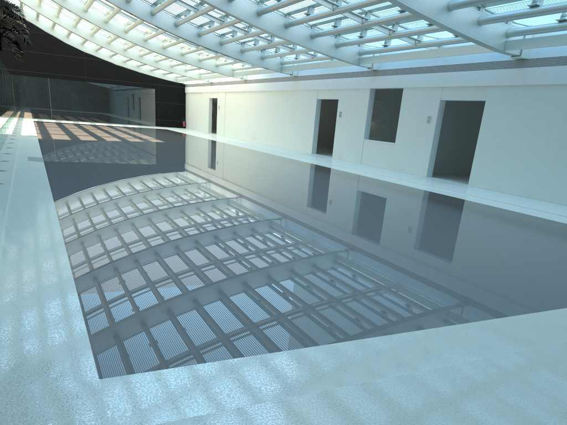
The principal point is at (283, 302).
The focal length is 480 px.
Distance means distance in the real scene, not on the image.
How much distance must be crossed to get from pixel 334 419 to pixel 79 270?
119 inches

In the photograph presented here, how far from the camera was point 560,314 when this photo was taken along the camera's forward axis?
4311mm

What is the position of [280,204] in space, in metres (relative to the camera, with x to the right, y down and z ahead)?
(-0.05, -1.75, 8.62)

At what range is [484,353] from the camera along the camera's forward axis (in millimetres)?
3371

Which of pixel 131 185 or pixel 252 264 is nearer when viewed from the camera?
pixel 252 264

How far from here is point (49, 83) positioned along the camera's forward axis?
32.4m

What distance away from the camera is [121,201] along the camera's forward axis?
774cm

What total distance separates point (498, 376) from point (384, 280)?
198 centimetres

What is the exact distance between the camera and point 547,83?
11415mm

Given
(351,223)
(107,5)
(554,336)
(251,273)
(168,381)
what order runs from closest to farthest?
(168,381) → (554,336) → (251,273) → (351,223) → (107,5)

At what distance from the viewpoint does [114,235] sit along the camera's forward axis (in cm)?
570

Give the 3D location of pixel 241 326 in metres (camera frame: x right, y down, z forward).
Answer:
(-0.31, 0.18, 3.53)

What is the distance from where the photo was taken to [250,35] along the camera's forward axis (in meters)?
17.3

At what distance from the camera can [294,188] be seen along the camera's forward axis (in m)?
10.8

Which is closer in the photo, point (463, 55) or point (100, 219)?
point (100, 219)

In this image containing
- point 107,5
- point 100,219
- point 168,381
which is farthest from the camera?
point 107,5

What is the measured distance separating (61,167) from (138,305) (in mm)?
8812

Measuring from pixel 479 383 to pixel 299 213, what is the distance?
549 centimetres

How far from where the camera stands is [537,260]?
6.18m

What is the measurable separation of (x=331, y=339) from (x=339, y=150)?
1735cm

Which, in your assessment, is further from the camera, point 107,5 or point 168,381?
point 107,5

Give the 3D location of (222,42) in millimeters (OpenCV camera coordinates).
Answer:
(-2468, -10586, 19647)

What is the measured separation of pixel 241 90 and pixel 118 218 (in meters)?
23.8
